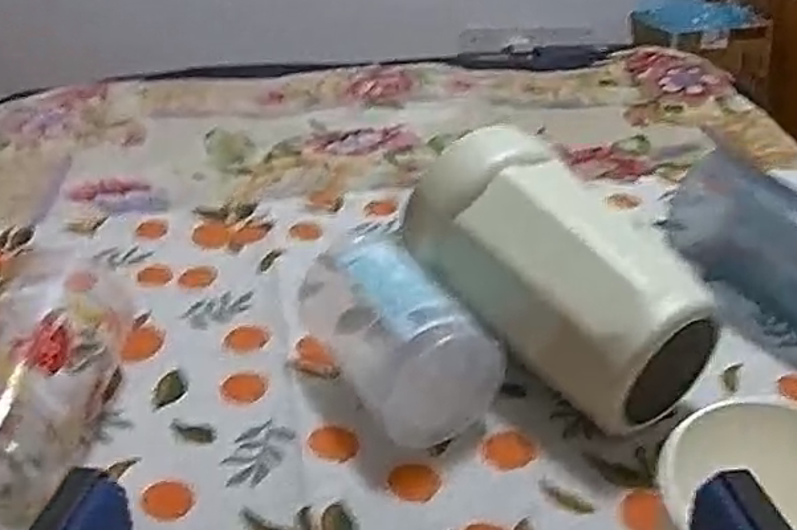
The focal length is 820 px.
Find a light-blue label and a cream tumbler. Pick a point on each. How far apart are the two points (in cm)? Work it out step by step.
Light-blue label: at (402, 329), depth ≈ 30.9 cm
Cream tumbler: at (568, 282), depth ≈ 31.7 cm
Offset across the image ≈ 6.7 cm
Depth offset = 31.7 - 30.9 = 0.8 cm
Total distance = sqrt(offset across the image^2 + depth offset^2) = sqrt(6.7^2 + 0.8^2) = 6.7 cm
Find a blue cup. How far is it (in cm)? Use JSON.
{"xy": [767, 243], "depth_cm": 38.5}
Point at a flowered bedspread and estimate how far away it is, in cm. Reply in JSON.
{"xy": [369, 110], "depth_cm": 135.5}
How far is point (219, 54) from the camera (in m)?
2.205
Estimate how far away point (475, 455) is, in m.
0.323
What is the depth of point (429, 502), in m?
0.300
